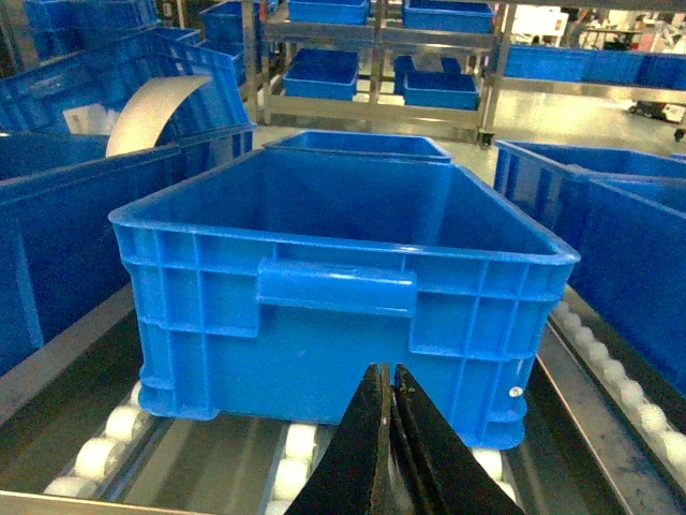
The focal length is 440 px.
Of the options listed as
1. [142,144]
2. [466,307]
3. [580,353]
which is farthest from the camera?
[142,144]

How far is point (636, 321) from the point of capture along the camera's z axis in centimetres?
51.0

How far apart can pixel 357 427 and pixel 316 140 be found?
3.524 ft

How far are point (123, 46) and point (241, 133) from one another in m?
0.344

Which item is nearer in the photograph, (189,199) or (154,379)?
(154,379)

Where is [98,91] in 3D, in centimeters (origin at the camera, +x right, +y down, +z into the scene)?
(-41.4, -28.9, 70.5)

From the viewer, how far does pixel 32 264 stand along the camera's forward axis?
39.1cm

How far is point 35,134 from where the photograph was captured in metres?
0.689

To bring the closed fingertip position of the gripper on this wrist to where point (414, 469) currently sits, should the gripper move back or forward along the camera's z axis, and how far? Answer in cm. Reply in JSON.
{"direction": "back", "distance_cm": 2.3}

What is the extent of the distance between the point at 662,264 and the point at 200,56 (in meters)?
0.872

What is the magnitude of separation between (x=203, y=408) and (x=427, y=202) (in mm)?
470

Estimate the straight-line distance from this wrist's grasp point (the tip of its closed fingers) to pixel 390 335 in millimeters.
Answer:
211

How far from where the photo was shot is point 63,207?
42.3 cm

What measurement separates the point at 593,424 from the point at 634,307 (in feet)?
0.769

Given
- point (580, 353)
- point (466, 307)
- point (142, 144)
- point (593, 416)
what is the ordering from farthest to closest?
point (142, 144) → point (580, 353) → point (593, 416) → point (466, 307)

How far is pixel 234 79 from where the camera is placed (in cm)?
103.3

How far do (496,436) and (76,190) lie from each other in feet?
1.512

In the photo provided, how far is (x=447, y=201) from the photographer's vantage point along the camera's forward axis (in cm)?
67.2

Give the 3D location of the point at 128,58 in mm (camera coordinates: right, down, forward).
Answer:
(-354, -334, 685)

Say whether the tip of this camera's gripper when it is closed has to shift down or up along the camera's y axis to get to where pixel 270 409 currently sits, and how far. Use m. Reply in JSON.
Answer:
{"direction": "down", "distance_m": 0.093}

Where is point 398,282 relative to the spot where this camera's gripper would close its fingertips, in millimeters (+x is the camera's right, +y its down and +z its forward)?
(22, -13, 174)

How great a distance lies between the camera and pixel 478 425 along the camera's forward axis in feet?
1.113

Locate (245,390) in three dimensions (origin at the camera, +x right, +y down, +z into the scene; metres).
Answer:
(-0.083, 0.097, 0.342)

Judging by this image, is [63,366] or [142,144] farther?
[142,144]

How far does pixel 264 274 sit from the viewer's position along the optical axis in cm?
27.5

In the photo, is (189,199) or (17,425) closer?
(17,425)

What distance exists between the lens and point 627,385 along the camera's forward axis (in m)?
0.453
